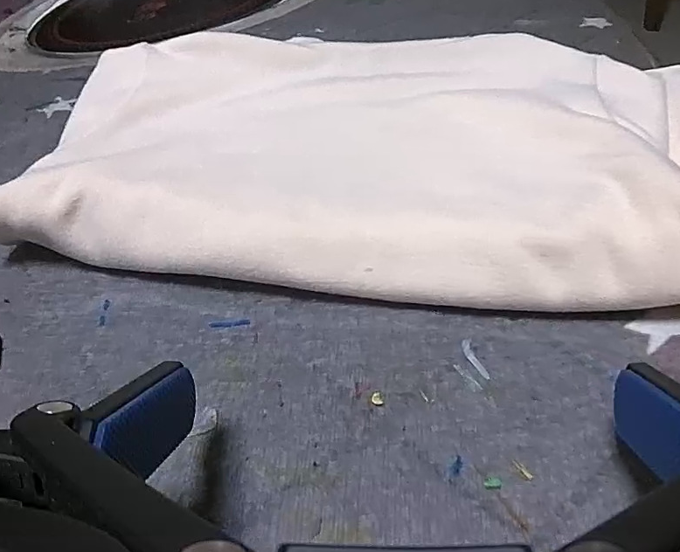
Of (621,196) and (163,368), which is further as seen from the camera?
(621,196)

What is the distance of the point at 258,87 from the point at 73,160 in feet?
0.307

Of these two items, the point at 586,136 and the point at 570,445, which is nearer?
the point at 570,445

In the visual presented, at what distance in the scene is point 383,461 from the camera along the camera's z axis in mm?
165

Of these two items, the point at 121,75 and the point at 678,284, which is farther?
the point at 121,75

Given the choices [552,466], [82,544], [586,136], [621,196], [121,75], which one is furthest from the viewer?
[121,75]

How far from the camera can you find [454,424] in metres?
0.171

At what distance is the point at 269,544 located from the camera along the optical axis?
15.1cm

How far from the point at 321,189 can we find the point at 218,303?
5.2 centimetres

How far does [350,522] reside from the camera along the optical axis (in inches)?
6.03

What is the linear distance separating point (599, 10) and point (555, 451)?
1.091ft

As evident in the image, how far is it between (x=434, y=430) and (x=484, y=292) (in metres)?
0.047

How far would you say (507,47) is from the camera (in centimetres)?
27.9

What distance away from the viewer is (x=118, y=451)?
104 millimetres

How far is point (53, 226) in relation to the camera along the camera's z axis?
8.72 inches

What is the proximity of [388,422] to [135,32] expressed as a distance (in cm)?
38.0

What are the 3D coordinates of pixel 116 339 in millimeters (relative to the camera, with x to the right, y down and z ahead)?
(-74, 22, 206)

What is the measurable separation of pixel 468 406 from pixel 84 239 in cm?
14.4

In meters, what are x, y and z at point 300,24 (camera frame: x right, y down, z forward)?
(-0.028, -0.162, 0.399)

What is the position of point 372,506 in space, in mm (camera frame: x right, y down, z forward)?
(7, 58, 156)

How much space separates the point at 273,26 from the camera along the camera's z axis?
39.8 centimetres

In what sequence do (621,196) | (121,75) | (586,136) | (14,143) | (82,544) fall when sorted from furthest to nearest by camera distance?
1. (14,143)
2. (121,75)
3. (586,136)
4. (621,196)
5. (82,544)

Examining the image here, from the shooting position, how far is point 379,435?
0.171m
